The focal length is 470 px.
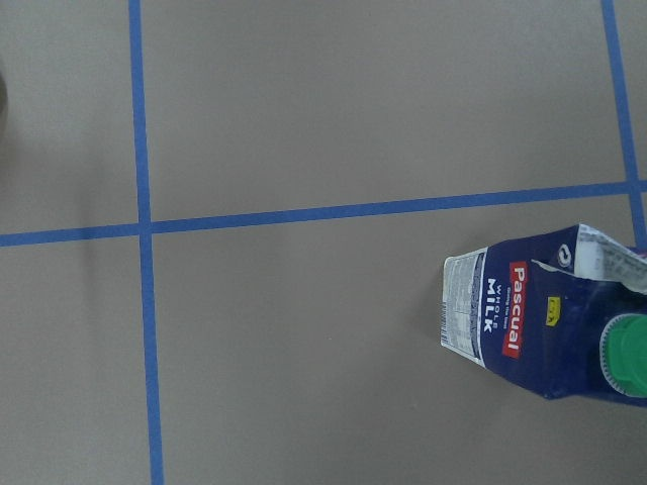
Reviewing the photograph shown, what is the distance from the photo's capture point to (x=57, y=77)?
40.1cm

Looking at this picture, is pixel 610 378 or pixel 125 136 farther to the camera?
pixel 125 136

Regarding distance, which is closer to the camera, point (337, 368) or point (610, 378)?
point (610, 378)

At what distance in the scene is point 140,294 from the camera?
38.5cm

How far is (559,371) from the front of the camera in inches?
7.28

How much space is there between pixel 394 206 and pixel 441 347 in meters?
0.119

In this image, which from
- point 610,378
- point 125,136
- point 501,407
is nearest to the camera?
point 610,378

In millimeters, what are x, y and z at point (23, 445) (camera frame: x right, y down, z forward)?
(-243, 162, 378)

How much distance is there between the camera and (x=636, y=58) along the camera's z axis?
1.270 feet

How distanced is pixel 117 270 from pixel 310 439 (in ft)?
0.682

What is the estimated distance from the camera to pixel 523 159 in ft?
1.259

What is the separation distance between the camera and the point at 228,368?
37.8cm

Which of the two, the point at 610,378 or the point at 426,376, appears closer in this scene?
the point at 610,378

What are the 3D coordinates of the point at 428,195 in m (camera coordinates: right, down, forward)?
(0.085, -0.041, 0.384)

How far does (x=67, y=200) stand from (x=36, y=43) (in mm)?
142

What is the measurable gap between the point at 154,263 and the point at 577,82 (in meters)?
0.380

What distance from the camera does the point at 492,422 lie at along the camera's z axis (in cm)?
36.9

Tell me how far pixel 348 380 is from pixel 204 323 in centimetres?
12.4

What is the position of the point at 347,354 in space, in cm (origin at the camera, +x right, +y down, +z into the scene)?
(1.9, 8.7, 37.6)

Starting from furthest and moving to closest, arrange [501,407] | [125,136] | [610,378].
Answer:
[125,136]
[501,407]
[610,378]

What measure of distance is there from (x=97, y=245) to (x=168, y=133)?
109mm

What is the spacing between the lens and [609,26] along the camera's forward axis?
39.0 centimetres

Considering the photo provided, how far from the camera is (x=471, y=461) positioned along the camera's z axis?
36.7cm
